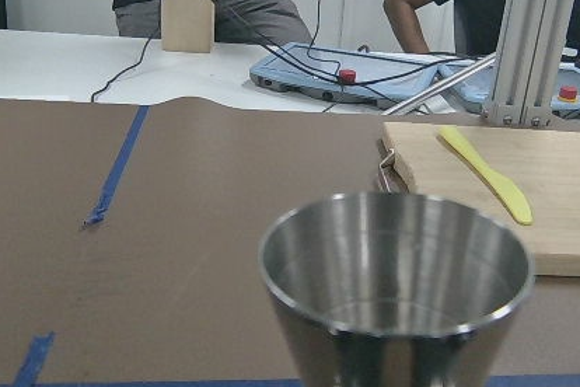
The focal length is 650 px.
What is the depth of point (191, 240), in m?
0.442
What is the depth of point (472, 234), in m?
0.203
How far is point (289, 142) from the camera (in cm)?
61.9
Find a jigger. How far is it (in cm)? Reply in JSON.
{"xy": [397, 289], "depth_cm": 21.2}
